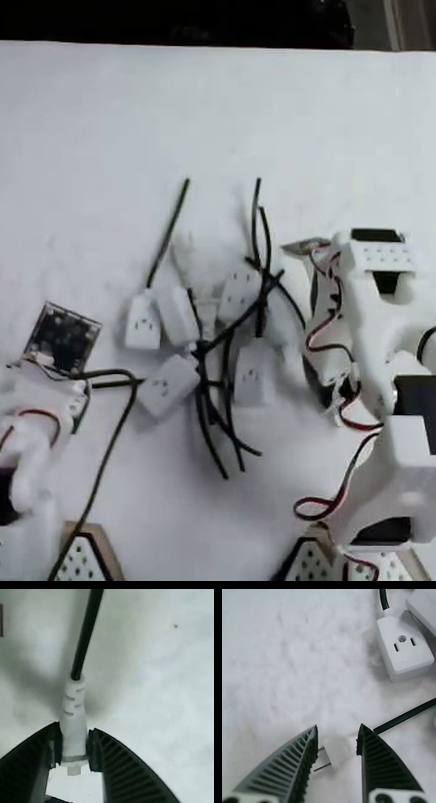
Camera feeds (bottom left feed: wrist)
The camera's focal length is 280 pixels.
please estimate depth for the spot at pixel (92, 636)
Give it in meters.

Looking through the camera, the spot at pixel (92, 636) is about 0.097 m away.

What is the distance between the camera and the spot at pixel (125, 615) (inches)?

The range from the camera to the spot at pixel (125, 615) is 3.5 in.

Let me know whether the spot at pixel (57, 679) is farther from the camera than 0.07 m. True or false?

True

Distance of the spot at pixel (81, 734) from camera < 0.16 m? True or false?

True

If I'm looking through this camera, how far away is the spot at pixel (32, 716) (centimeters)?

Looking through the camera, the spot at pixel (32, 716) is about 13.3 cm away.

